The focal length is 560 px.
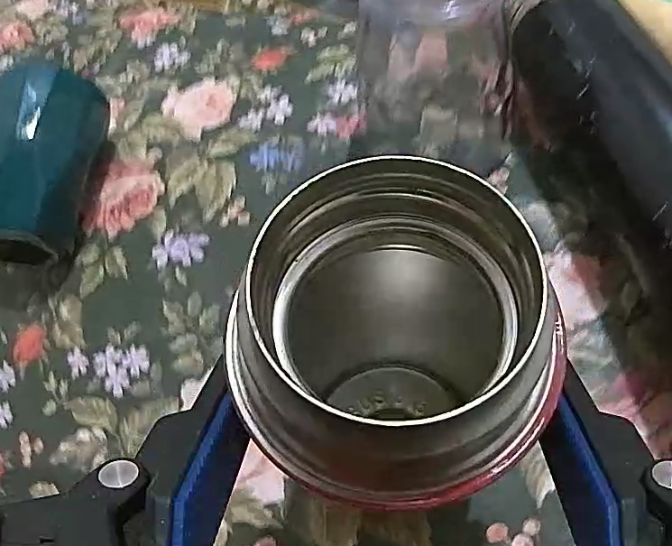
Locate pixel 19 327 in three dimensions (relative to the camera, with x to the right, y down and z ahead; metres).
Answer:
(-0.162, 0.030, 0.252)

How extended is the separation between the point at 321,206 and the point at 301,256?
1.0 cm

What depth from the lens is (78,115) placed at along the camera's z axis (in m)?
0.252

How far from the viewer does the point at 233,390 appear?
9.7 cm

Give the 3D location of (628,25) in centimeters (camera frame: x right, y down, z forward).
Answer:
(11.7, -9.9, 18.8)

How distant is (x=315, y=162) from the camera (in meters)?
0.258

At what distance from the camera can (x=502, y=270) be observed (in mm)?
103

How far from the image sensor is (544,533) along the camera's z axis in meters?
0.169

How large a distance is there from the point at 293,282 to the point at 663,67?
0.169 meters

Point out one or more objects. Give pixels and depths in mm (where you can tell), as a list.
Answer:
- clear glass [430,61]
- black flask [666,208]: 159 mm
- red steel-lined flask cup [394,304]: 115 mm

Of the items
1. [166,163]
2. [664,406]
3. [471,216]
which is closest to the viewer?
[471,216]

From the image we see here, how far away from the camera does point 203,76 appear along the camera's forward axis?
0.311 meters

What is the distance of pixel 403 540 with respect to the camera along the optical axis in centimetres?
17.8

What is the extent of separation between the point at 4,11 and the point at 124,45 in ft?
1.131

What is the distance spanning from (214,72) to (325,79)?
7.4 cm

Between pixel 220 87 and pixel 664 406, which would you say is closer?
pixel 664 406

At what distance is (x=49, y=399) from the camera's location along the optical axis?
230mm

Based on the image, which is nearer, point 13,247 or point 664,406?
point 664,406
